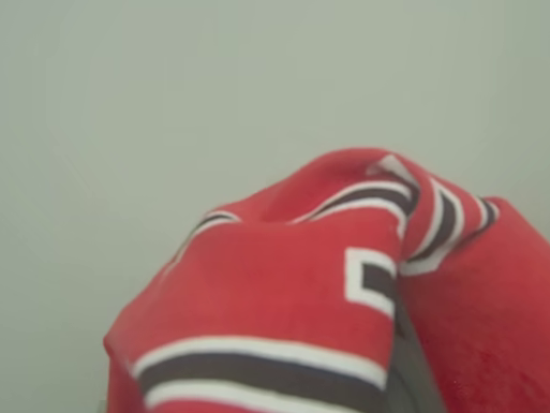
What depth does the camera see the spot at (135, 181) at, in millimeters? Depth: 676mm.
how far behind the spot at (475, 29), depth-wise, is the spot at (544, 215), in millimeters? Around 152mm deeper.
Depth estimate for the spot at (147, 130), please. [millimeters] The camera is 658mm from the spot at (147, 130).
